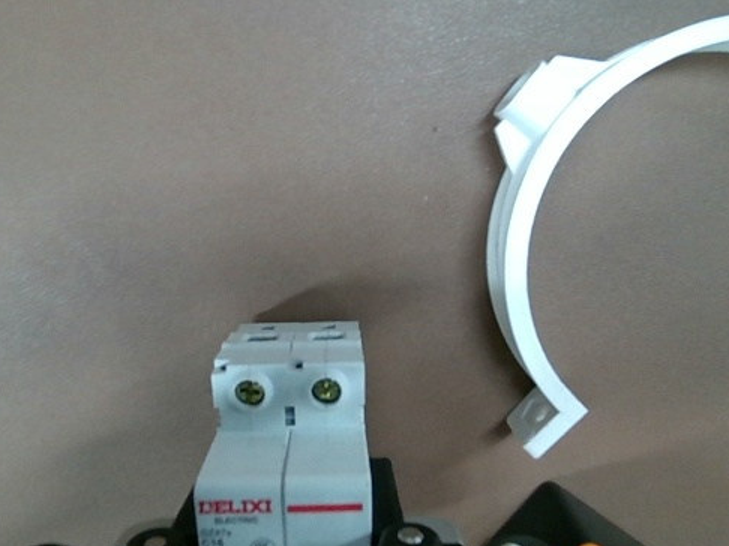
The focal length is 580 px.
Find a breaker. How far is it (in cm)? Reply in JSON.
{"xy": [288, 488], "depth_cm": 11.9}
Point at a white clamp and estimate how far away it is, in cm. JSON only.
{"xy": [527, 230], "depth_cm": 15.1}
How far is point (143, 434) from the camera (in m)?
0.185
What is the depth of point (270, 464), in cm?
12.5
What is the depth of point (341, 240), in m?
0.170
